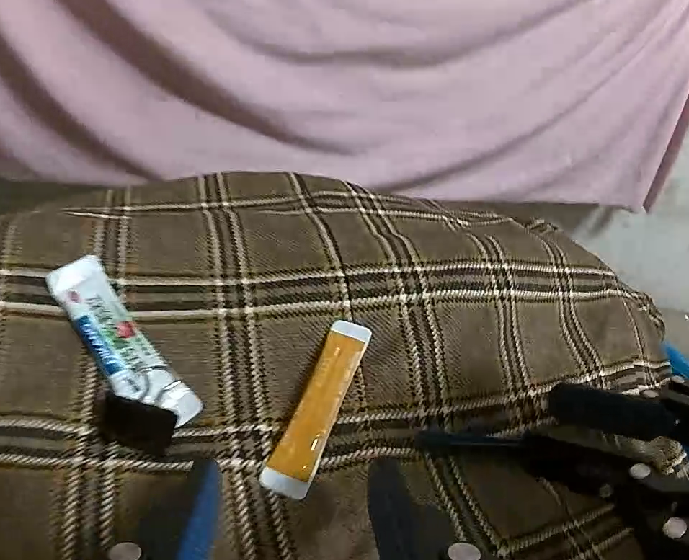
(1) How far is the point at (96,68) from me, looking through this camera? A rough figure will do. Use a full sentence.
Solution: From the lens, the point at (96,68) is about 57 centimetres away.
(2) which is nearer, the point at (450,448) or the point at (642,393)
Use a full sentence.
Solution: Of the point at (450,448) and the point at (642,393), the shallower in depth is the point at (450,448).
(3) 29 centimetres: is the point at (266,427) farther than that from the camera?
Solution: Nope
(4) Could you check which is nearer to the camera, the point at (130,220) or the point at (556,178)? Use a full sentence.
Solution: Of the point at (130,220) and the point at (556,178), nearest the camera position is the point at (130,220).
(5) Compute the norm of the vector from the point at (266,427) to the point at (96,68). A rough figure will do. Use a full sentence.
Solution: distance from the point at (266,427) to the point at (96,68) is roughly 68 centimetres
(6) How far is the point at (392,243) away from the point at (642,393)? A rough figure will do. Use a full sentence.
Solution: The Euclidean distance from the point at (392,243) to the point at (642,393) measures 17 centimetres.
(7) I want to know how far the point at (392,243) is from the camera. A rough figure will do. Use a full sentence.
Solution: The picture puts the point at (392,243) at a depth of 22 centimetres.
